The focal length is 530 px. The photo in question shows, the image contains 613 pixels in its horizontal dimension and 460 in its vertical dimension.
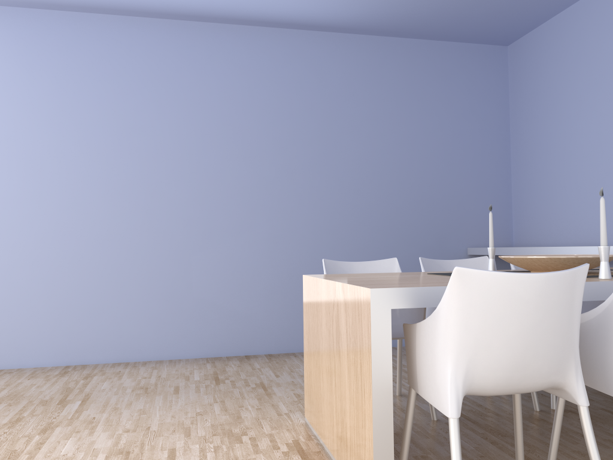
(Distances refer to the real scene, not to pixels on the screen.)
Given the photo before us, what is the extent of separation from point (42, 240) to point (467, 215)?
3.52m

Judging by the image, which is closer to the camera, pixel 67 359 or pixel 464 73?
pixel 67 359

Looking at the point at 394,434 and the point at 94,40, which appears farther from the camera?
the point at 94,40

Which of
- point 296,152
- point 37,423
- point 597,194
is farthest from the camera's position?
point 296,152

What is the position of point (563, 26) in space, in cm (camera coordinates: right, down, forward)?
(203, -161, 418)

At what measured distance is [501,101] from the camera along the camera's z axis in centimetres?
487

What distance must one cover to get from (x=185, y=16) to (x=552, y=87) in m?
3.00

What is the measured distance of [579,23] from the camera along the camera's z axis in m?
4.01

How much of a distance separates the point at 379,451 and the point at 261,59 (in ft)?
11.5

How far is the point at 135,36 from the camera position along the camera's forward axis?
13.7 feet

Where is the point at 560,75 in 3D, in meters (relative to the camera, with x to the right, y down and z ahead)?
(2.02, -1.23, 4.22)

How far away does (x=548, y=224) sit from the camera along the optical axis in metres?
4.37

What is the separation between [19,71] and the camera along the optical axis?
3982 millimetres

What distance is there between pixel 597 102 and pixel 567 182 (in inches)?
25.0

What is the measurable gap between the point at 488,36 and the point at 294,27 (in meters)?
1.73

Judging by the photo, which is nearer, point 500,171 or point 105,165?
point 105,165

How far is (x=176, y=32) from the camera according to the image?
4.25 m

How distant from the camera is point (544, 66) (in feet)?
14.5

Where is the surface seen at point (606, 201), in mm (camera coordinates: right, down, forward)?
(2128, -202, 3763)

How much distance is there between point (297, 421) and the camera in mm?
2605

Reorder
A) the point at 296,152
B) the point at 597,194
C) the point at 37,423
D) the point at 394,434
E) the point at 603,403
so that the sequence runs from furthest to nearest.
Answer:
1. the point at 296,152
2. the point at 597,194
3. the point at 603,403
4. the point at 37,423
5. the point at 394,434

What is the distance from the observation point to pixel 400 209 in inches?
181

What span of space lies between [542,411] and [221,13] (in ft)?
11.6
